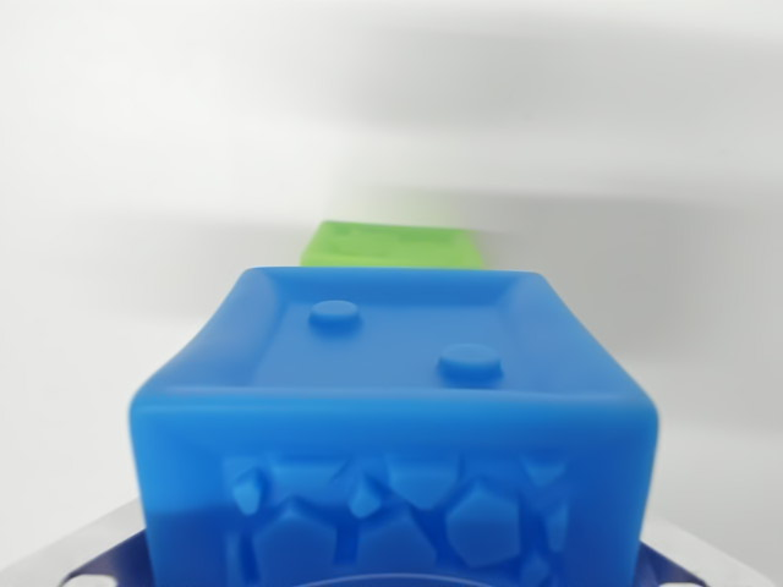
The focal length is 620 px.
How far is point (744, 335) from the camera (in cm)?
23.8
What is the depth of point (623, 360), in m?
0.242
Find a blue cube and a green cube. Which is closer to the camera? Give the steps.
Blue cube: pixel (398, 427), depth ≈ 6.9 cm
Green cube: pixel (340, 243), depth ≈ 20.4 cm
Depths: 6.9 < 20.4
Answer: blue cube
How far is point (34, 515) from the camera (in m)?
0.263
